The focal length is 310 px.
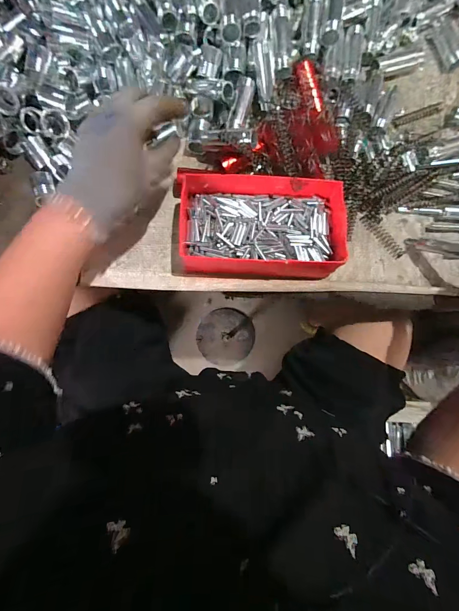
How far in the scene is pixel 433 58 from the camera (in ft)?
1.512

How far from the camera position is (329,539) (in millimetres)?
221

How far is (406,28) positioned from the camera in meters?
0.454

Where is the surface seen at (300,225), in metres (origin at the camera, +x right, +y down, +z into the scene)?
(0.091, -0.102, 0.400)

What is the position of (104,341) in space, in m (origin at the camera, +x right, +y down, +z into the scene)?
(-0.180, 0.052, 0.444)

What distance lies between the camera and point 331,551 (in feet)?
0.705

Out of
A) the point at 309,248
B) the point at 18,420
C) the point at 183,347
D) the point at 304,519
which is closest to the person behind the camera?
the point at 304,519

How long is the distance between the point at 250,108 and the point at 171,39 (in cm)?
13.2

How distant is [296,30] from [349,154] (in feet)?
0.578

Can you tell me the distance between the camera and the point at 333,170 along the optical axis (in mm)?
400

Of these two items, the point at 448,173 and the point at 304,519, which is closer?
the point at 304,519

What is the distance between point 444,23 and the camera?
0.455 meters

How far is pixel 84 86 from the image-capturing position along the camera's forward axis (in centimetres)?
39.6

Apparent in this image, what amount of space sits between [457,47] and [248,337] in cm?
74.6

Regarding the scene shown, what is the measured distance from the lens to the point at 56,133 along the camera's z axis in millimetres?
404

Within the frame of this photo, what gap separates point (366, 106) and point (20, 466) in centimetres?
57.1

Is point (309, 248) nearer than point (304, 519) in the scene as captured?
No

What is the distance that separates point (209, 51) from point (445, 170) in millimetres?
353

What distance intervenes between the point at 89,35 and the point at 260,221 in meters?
0.316

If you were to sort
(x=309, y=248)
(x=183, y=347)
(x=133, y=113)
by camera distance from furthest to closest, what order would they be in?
(x=183, y=347) → (x=309, y=248) → (x=133, y=113)

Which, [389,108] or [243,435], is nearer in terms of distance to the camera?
[243,435]

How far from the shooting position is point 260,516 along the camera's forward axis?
0.239 metres

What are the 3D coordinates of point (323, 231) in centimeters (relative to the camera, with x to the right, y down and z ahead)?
(11.9, -9.3, 39.2)
